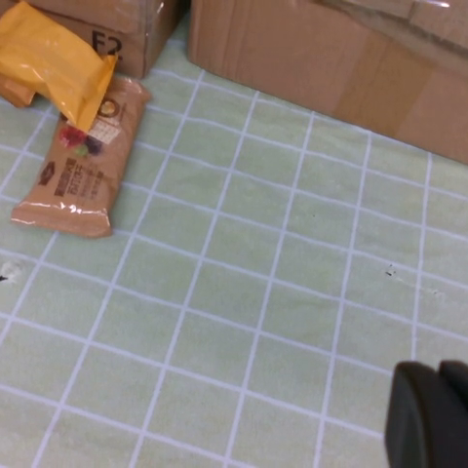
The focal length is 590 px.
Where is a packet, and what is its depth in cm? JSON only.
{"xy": [30, 49], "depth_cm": 41.9}
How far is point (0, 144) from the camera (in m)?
0.433
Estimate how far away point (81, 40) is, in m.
0.438
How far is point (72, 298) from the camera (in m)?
0.374
